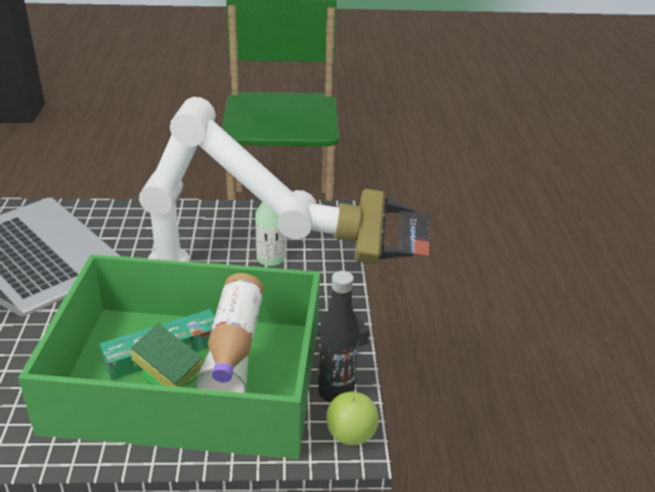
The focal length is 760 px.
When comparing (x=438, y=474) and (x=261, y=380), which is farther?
(x=438, y=474)

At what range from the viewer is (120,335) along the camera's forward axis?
131.7 centimetres

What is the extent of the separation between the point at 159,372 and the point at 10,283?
1.506 ft

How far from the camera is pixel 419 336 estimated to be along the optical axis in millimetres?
2607

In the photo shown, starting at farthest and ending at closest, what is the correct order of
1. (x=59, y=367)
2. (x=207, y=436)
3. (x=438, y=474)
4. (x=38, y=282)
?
1. (x=438, y=474)
2. (x=38, y=282)
3. (x=59, y=367)
4. (x=207, y=436)

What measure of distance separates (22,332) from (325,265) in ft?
1.879

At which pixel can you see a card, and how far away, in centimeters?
(413,233), 134.5 centimeters

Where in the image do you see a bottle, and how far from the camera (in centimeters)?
(234, 324), 113.9 centimeters

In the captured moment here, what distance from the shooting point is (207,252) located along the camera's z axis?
60.25 inches

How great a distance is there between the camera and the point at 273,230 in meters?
1.454

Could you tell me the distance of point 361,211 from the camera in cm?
132.1

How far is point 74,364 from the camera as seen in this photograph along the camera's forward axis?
1251 mm

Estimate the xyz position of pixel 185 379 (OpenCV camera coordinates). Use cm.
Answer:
(-21.4, 20.1, 114.1)

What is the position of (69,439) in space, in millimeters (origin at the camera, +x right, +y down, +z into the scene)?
(-387, 289, 1133)

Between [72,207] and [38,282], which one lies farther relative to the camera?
[72,207]

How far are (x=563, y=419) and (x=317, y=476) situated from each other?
4.739 feet

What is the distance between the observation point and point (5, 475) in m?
1.077

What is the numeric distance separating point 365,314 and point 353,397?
0.298 meters

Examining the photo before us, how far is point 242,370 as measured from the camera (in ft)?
3.842
